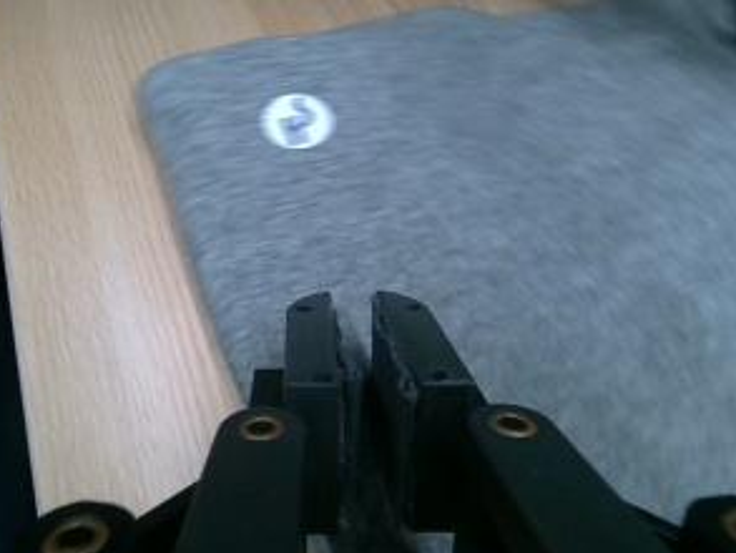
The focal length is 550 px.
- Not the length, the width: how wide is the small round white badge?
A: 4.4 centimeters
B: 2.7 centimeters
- B
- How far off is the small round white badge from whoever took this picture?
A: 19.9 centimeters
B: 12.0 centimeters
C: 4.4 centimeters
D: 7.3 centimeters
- A
